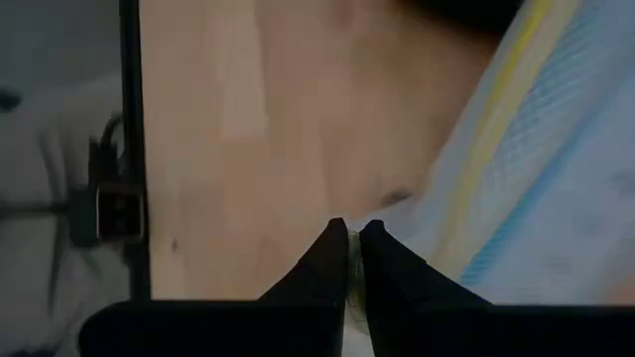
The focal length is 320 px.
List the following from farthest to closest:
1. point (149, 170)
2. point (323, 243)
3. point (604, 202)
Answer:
point (149, 170)
point (604, 202)
point (323, 243)

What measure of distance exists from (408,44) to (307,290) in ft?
0.812

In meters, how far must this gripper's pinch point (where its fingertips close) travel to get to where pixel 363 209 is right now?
0.145

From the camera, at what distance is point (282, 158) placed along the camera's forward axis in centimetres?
26.7

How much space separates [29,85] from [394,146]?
36.6 cm

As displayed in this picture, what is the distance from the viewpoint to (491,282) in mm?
224

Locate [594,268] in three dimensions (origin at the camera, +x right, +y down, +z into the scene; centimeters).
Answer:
(18.7, 6.0, 21.7)

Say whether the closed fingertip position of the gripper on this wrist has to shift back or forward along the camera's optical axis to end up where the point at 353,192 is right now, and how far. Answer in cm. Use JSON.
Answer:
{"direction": "forward", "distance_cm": 14.5}

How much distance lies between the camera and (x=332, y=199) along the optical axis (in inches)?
10.10

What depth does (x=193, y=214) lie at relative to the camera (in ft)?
0.902

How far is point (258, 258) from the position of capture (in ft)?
0.860

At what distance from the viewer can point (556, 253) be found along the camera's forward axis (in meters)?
0.221

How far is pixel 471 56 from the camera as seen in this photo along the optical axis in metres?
0.249

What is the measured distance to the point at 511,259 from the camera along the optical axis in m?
0.224

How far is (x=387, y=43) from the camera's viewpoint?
26.1 cm

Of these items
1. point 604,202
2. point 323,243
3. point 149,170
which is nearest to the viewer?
point 323,243

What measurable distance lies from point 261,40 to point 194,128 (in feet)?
0.318

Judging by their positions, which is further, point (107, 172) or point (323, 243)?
point (107, 172)

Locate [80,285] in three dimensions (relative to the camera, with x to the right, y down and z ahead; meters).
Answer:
(-0.220, 0.097, 0.294)

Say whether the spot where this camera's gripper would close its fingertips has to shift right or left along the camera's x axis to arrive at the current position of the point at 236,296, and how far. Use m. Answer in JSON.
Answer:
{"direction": "left", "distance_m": 0.078}

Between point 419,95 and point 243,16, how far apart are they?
17.0 cm

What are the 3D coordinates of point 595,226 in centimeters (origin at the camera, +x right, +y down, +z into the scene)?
(19.0, 3.2, 21.9)

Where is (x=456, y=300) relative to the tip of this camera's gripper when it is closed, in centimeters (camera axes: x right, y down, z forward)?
(1.4, 0.3, -5.2)

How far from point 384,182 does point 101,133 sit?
26.4cm

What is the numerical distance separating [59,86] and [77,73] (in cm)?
2.4
